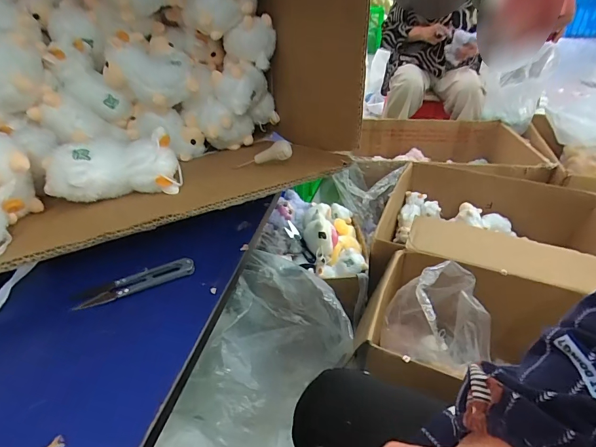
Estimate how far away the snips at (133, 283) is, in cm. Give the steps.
Opposite edges: (72, 308), (194, 266)
Physical size ≈ 11.7 cm
Size in the image = √((194 - 72)² + (308 - 266)²) = 129 px
Focal length ≈ 370 px
Depth = focal length × physical size / size in the image = 370 × 11.7 / 129 = 33.6 cm
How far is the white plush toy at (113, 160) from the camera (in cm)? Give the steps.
Opposite edges: (45, 173), (178, 161)
Physical size ≈ 14.0 cm
Size in the image = √((178 - 45)² + (173 - 161)²) = 134 px
Depth = focal length × physical size / size in the image = 370 × 14.0 / 134 = 38.7 cm
